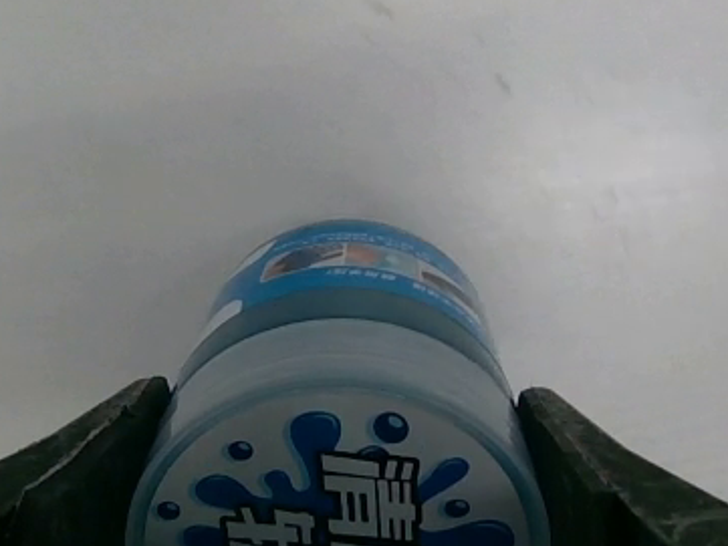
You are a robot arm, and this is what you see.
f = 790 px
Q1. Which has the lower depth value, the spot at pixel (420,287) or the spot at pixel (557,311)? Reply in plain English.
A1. I'd say the spot at pixel (420,287).

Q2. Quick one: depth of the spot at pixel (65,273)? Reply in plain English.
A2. About 0.205 metres from the camera.

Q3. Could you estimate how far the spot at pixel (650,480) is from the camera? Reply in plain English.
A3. Around 0.095 metres.

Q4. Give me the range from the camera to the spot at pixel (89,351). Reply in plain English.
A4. It's 0.212 metres away.

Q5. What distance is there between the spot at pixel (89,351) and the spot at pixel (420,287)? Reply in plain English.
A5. 0.108 metres or so.

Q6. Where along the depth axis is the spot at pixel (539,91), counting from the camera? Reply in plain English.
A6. Roughly 0.191 metres.

